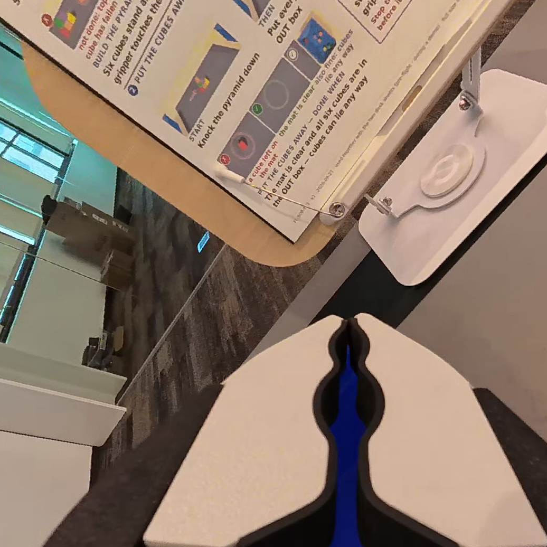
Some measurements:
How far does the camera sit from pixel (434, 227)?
approx. 16.9 in
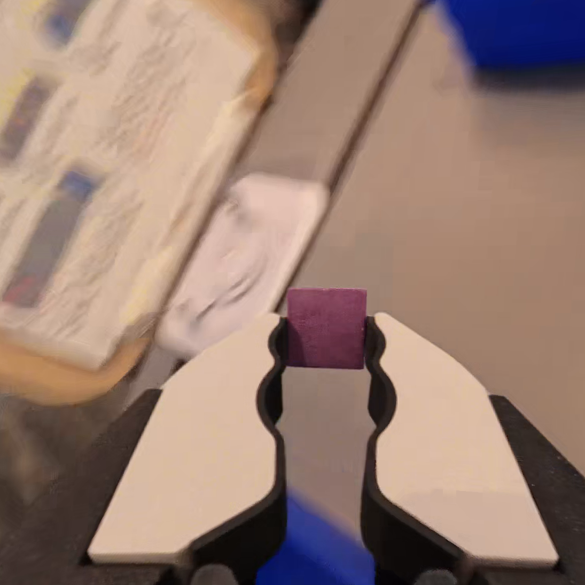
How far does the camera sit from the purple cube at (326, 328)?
approx. 5.2 in
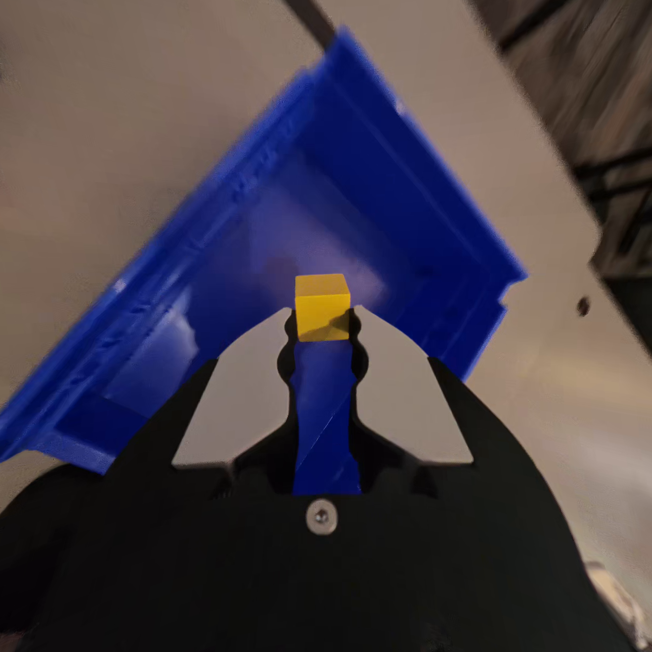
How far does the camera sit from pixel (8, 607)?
approx. 7.5 in
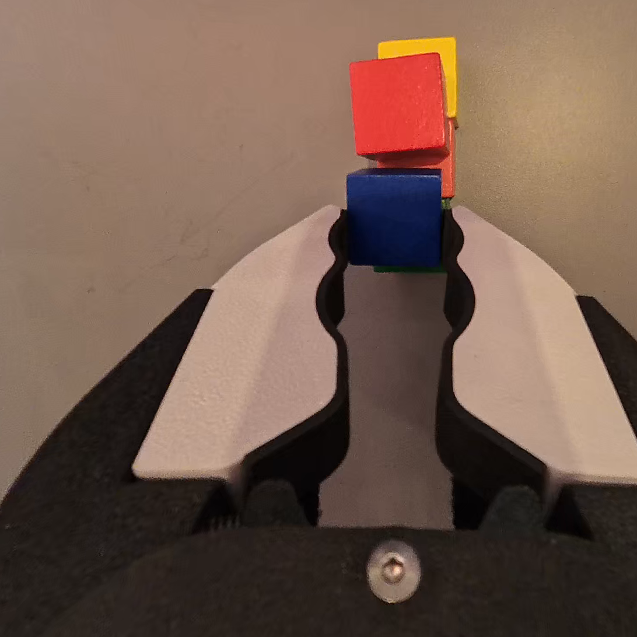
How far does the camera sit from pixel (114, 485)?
approx. 2.8 in
